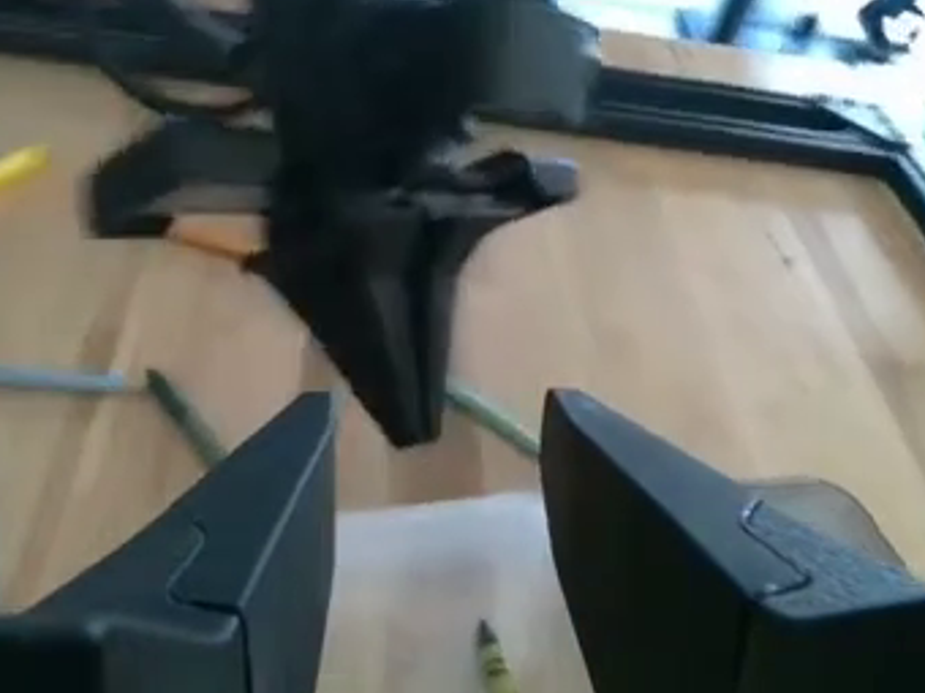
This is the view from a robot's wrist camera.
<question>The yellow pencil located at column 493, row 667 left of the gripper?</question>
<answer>no</answer>
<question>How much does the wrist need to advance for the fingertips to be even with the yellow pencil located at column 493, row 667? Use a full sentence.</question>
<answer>Along where the gripper points, the separation between its tips and the yellow pencil located at column 493, row 667 is 6.2in.</answer>
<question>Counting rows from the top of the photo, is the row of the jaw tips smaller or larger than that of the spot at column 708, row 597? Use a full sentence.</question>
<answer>The row number is smaller for the jaw tips.</answer>
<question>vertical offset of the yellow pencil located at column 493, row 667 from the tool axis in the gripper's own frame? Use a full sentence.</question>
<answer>The TCP, moving up or down in the gripper frame to center on the yellow pencil located at column 493, row 667, needs to go 7.7in down.</answer>
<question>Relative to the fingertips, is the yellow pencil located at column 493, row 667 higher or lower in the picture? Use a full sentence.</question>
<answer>In the picture, the yellow pencil located at column 493, row 667 appears lower than the fingertips.</answer>
